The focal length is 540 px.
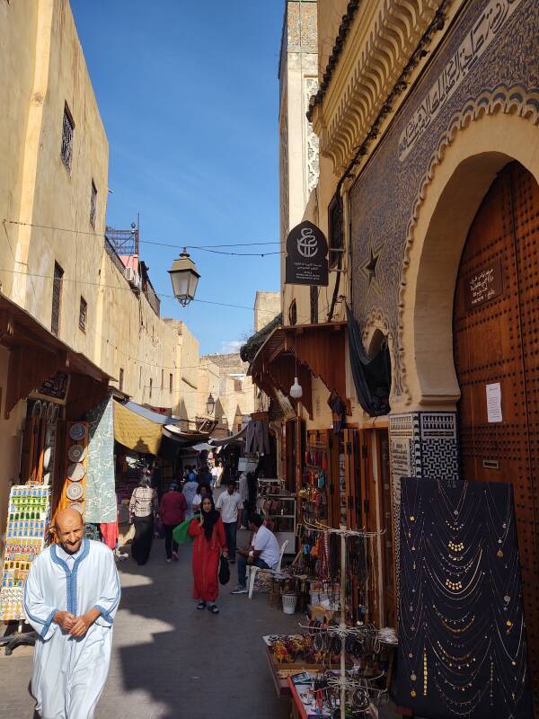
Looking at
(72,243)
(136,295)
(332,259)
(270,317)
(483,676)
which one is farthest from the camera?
(270,317)

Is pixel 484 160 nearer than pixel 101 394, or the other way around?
pixel 484 160

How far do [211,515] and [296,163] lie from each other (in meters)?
8.82

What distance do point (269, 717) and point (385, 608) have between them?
1.71 meters

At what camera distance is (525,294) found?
3.42m

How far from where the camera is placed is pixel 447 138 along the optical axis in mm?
3859

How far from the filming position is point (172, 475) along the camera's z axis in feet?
47.6

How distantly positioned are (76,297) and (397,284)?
318 inches

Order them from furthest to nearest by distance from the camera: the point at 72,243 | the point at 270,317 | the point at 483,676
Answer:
the point at 270,317 → the point at 72,243 → the point at 483,676

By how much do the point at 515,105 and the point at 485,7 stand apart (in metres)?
0.89

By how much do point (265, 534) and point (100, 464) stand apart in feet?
9.25

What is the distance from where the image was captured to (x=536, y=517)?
323cm

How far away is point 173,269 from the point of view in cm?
828

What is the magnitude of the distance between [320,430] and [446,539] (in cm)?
492

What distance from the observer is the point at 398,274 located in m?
4.82

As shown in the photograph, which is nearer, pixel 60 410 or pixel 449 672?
pixel 449 672

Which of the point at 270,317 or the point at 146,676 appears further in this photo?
the point at 270,317

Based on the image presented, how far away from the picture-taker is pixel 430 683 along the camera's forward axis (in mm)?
3109

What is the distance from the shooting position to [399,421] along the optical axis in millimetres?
4625

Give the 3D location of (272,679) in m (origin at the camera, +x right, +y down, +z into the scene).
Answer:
(0.03, 2.77, 4.70)

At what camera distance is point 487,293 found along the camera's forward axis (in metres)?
3.91

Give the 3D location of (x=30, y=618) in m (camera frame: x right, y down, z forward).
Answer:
(-1.42, 1.53, 3.21)

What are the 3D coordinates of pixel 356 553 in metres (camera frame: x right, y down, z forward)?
(0.94, 2.10, 5.88)
